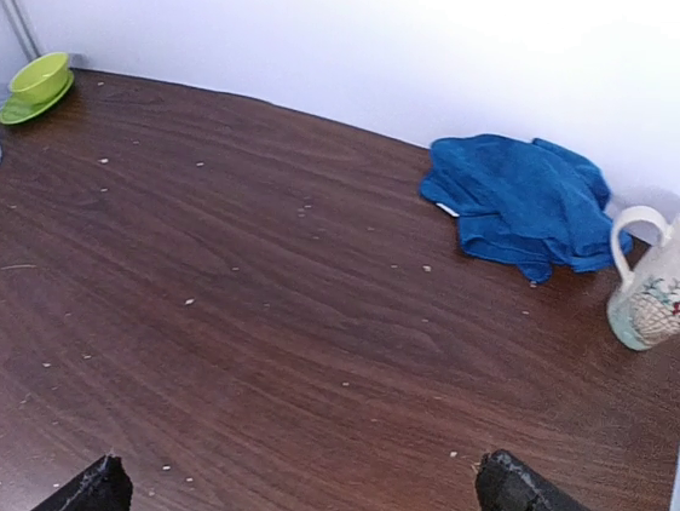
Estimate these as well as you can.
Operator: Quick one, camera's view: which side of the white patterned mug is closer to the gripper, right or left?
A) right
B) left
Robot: B
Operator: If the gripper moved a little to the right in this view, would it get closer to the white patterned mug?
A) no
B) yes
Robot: B
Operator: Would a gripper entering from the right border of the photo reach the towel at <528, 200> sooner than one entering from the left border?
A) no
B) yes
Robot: B
